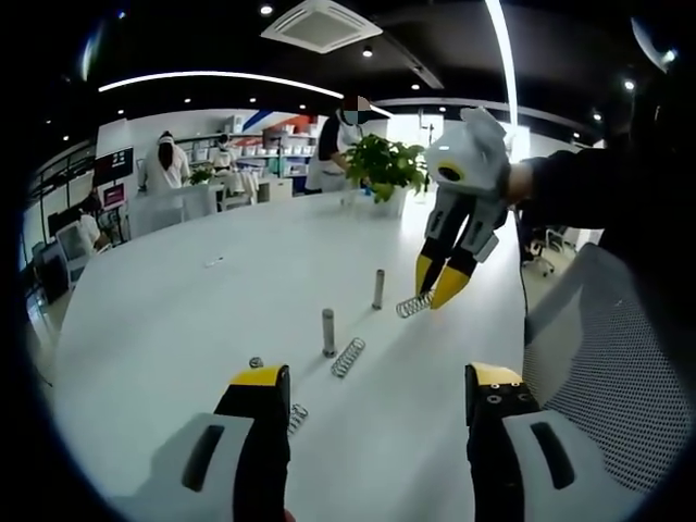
In this image, the depth of the point at (303, 135) is roughly 3.96 m.
The camera sees the point at (401, 114) at a depth of 4.00 m.
The nearer to the camera, of the point at (283, 121) and the point at (280, 220), is the point at (280, 220).
From where the picture was taken, the point at (293, 320) is about 0.29 m away.
The depth of the point at (244, 119) is 3.15 m.
distance from the point at (293, 320) to the point at (275, 209) is roughly 0.82 m
The point at (275, 209) sits 0.96 m from the camera.
